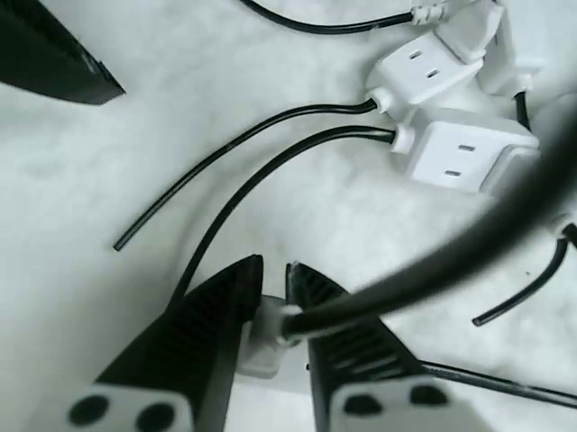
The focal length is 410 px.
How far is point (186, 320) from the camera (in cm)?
10.2
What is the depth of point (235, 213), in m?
0.168
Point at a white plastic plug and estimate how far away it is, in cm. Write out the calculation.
Position in the image: (516, 58)
Endpoints: (492, 41), (544, 55)
Apparent span = sqrt((544 - 492)^2 + (55 - 41)^2) = 54 px
True span ≈ 2.4 cm
Depth = focal length * true span / apparent span = 410 * 2.4 / 54 = 18.2 cm
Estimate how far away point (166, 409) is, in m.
0.073
